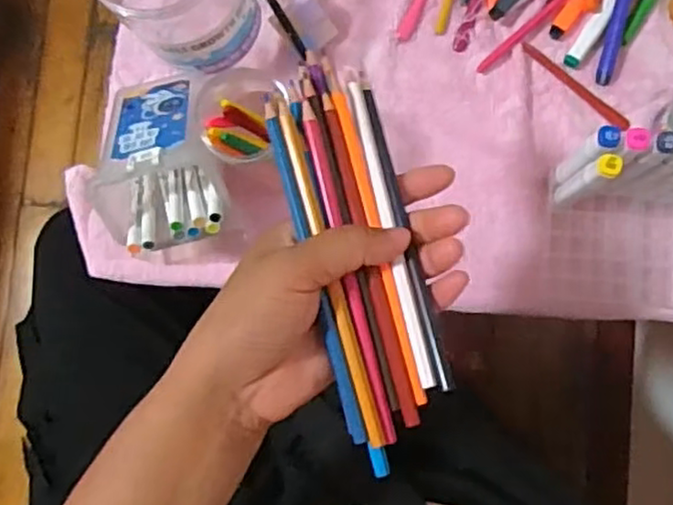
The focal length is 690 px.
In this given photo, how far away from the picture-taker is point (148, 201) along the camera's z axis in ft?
1.754

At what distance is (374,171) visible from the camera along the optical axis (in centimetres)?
35.5

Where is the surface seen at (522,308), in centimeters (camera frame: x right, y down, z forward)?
(15.3, 4.6, 54.9)

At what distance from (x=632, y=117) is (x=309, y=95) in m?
0.343

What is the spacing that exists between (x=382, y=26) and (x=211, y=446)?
0.405 meters

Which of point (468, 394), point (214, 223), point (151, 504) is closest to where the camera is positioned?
point (151, 504)

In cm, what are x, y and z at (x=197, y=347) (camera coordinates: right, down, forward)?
(-6.2, 4.3, 32.4)

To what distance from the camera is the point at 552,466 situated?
40.42 inches

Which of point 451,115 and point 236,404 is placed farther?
point 451,115

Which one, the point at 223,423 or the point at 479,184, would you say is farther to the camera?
the point at 479,184

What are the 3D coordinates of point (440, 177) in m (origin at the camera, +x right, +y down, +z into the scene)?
(0.056, -0.040, 0.359)

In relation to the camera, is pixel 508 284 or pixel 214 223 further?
pixel 508 284

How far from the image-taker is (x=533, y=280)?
550 millimetres

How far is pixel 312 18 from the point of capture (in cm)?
56.9

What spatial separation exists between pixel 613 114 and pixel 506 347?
534mm

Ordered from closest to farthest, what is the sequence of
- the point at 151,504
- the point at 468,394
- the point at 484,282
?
1. the point at 151,504
2. the point at 484,282
3. the point at 468,394

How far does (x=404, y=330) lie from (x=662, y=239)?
12.53 inches

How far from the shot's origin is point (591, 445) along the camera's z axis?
105.0 centimetres

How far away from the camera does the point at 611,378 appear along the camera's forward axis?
1.062 m

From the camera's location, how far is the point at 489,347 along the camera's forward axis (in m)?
1.028

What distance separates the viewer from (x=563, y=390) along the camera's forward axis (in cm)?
105.1

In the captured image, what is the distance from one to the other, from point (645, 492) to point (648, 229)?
18.45 inches

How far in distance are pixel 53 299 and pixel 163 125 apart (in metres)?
0.204
